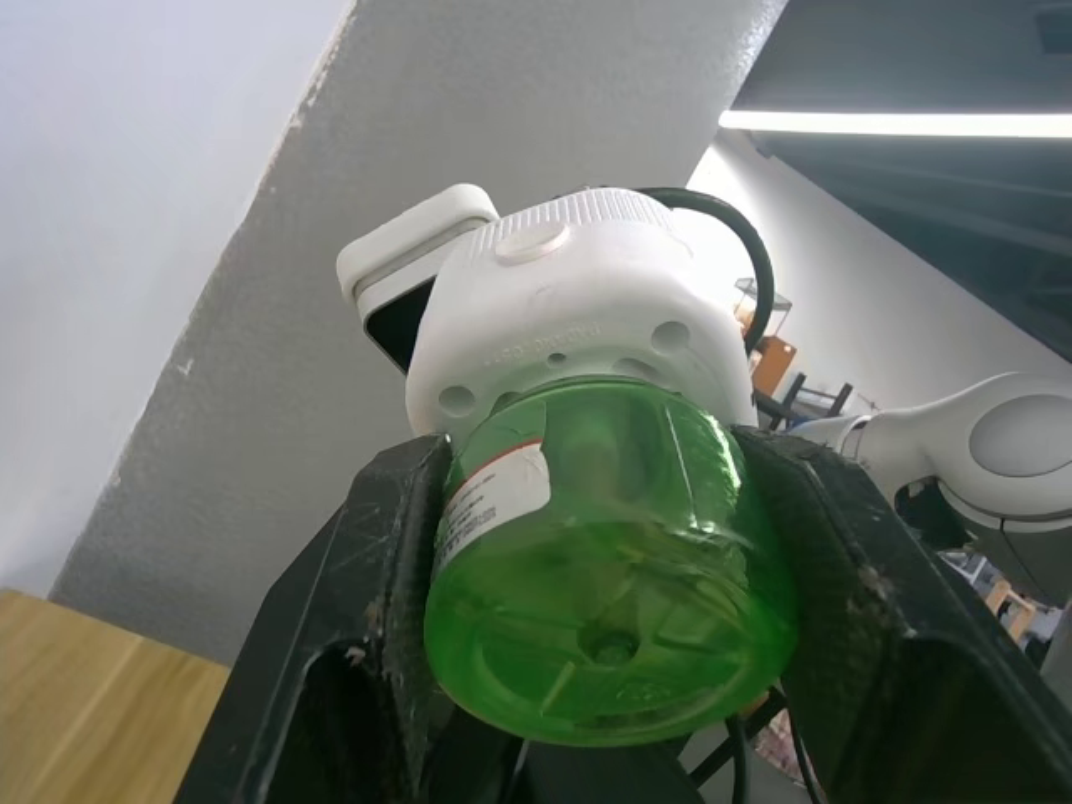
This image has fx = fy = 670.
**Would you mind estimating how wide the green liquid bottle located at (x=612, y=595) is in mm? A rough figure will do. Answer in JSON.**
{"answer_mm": 39}

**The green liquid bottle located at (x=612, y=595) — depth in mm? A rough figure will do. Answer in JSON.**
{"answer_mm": 72}

